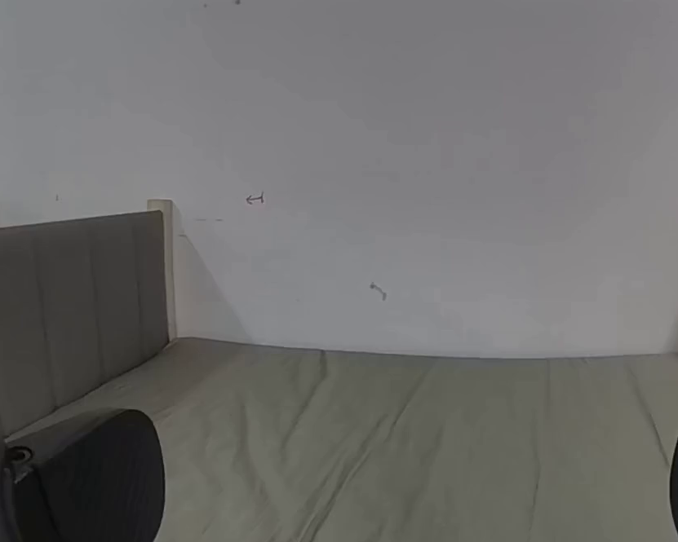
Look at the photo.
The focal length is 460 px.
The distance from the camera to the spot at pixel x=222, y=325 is 131cm.
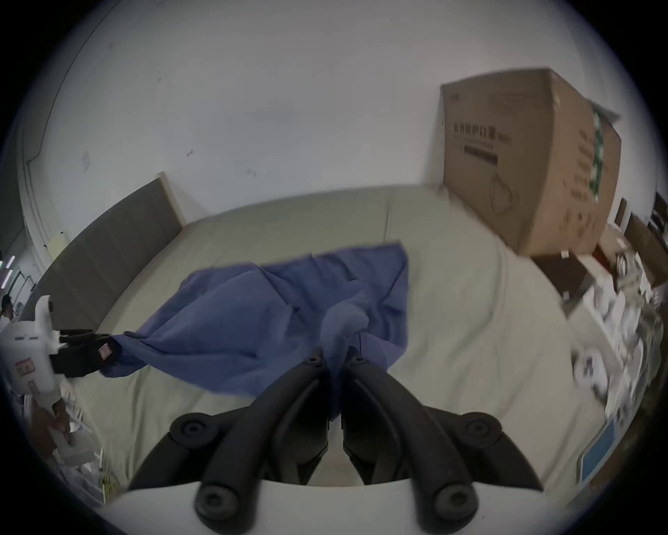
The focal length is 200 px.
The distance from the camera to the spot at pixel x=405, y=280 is 35cm.
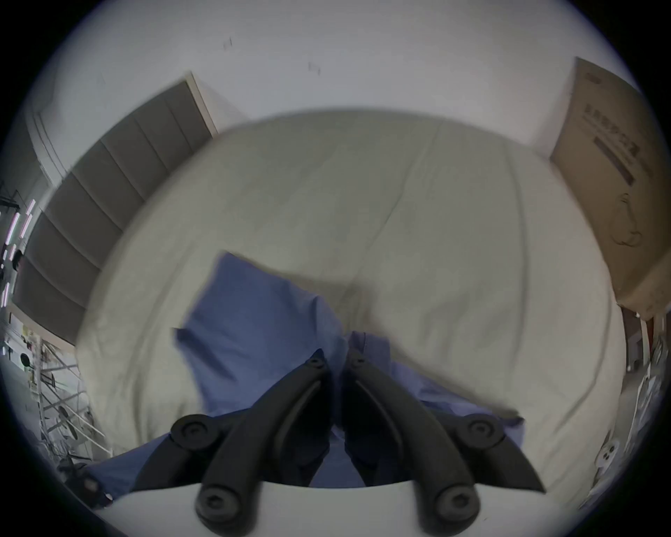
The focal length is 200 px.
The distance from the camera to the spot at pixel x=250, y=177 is 37cm.
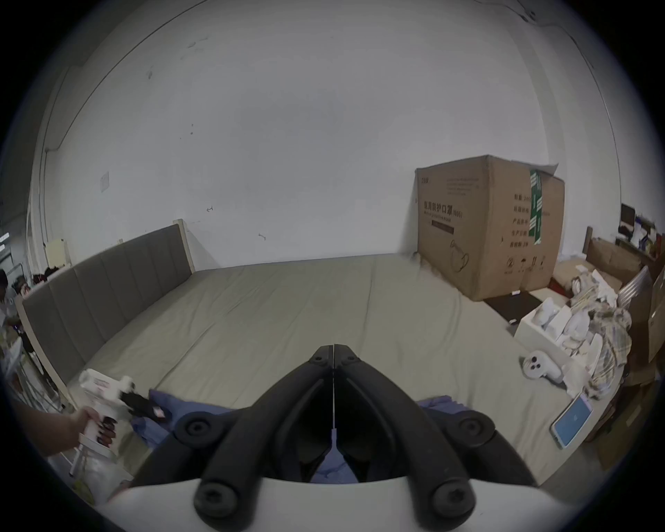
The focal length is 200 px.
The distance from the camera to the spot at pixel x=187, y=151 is 92cm.
